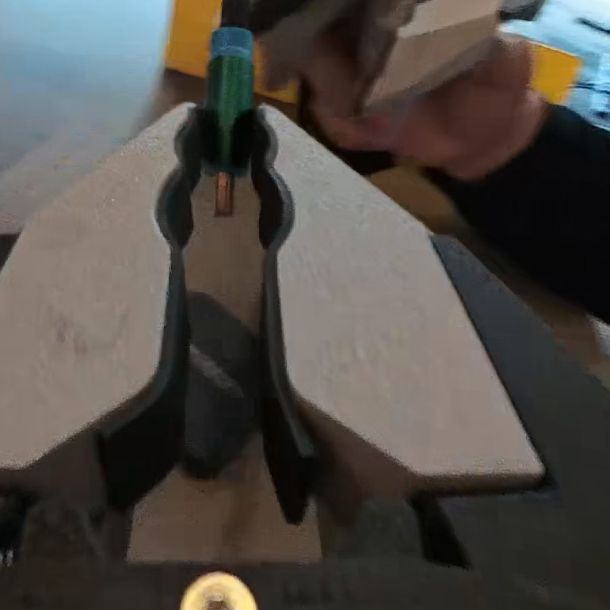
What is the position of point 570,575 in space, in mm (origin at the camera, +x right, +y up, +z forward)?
(22, -22, 66)

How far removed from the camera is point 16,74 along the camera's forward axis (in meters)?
0.36

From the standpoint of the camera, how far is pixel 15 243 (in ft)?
0.29

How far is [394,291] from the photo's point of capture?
8.9cm

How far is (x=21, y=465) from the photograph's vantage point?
6.6 centimetres

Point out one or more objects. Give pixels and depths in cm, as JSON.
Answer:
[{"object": "HDMI plug", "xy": [226, 70], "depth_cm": 13.1}]

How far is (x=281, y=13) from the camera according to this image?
18.8cm

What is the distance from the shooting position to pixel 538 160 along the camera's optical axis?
351mm

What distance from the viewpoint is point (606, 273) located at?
39.2cm

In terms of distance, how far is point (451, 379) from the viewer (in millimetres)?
80
